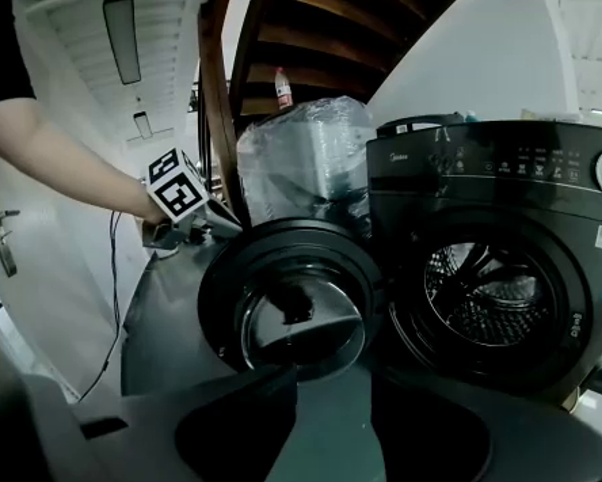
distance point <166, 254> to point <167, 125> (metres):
2.55
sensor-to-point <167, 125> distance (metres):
3.55
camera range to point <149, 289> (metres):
1.99
